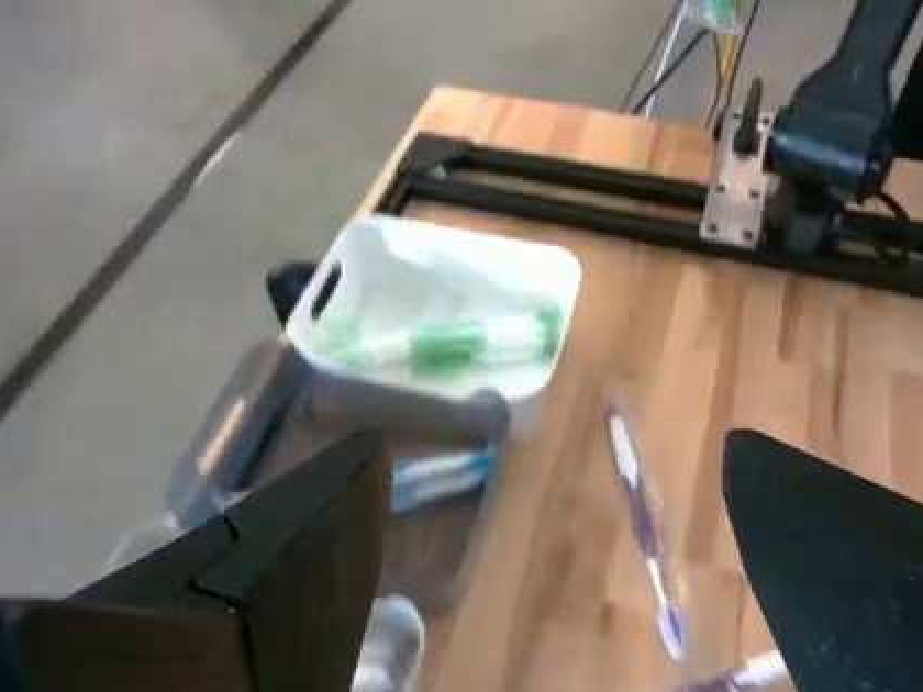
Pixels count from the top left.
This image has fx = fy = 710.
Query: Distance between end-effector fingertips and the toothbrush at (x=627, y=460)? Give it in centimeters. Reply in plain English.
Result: The fingertips are 42.5 cm from the toothbrush at (x=627, y=460).
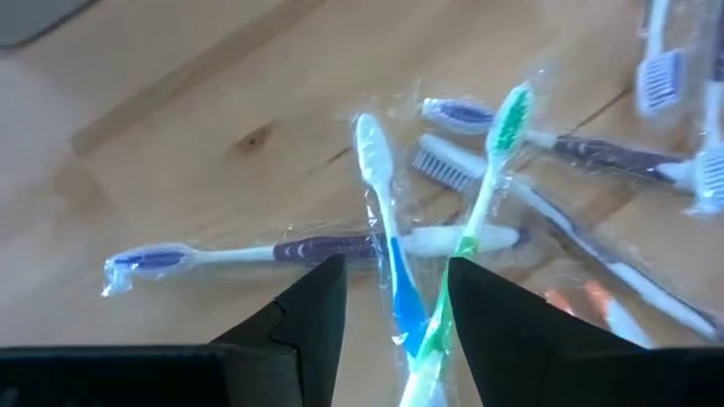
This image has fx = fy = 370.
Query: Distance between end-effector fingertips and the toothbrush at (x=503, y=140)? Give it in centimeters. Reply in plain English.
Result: The fingertips are 9.7 cm from the toothbrush at (x=503, y=140).
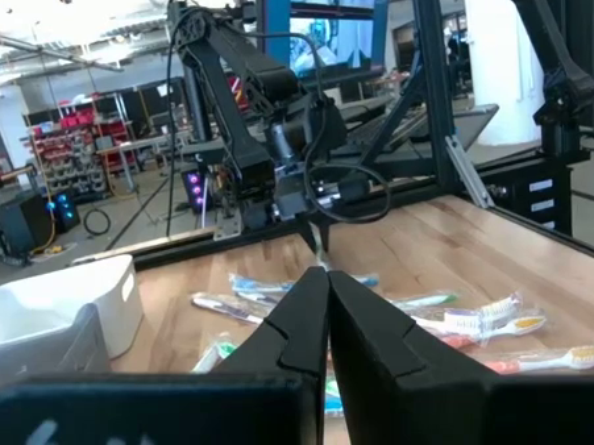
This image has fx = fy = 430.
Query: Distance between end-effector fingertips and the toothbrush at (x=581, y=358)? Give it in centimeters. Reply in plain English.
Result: The fingertips are 30.9 cm from the toothbrush at (x=581, y=358).
